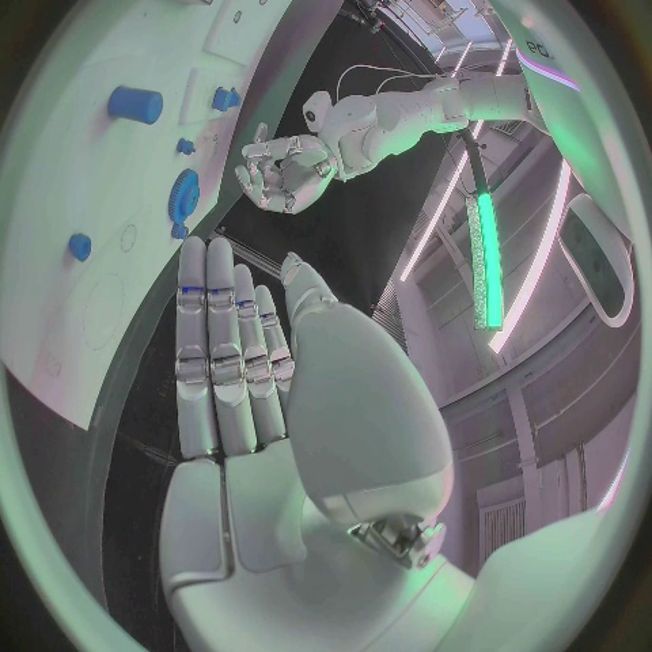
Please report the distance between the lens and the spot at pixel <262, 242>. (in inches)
41.0

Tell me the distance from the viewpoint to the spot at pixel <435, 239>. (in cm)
264.5

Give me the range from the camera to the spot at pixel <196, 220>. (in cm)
27.7

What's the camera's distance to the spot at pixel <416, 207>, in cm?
97.6

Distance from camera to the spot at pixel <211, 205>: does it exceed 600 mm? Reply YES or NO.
NO

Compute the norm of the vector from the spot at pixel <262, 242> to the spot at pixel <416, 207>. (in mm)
976

